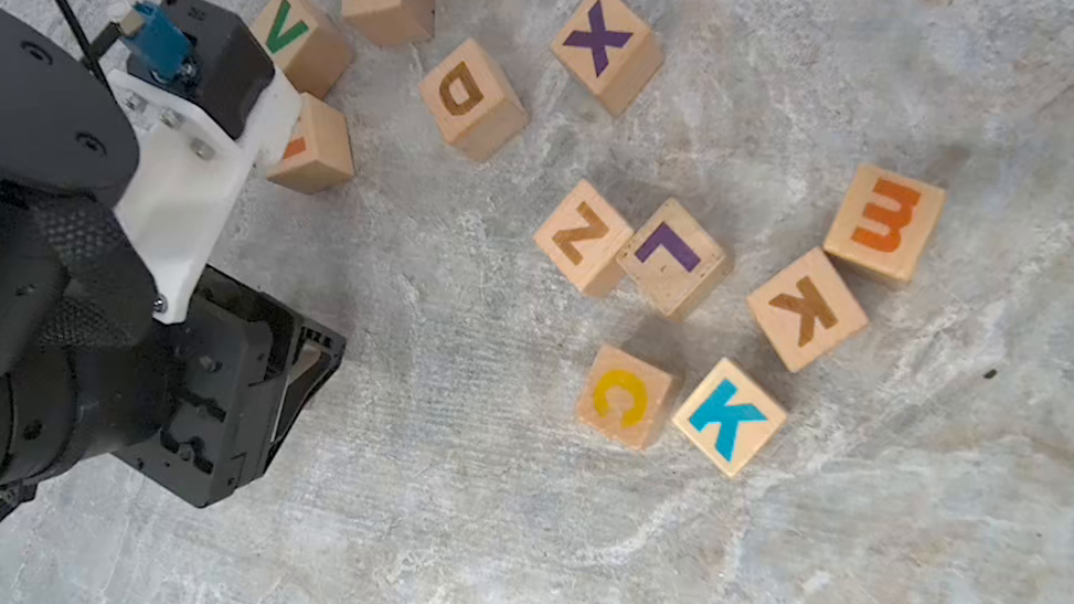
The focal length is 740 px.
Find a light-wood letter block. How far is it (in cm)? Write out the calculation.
Pixel: (729, 419)
Edges: (696, 388), (762, 448)
Apparent span = √((762 − 696)² + (448 − 388)²) = 89 px
Physical span ≈ 3.0 cm
Depth = focal length × physical span ÷ apparent span = 740 × 3.0 ÷ 89 = 24.9 cm
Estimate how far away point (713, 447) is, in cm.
26.6
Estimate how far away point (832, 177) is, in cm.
28.0
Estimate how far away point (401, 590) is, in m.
0.344
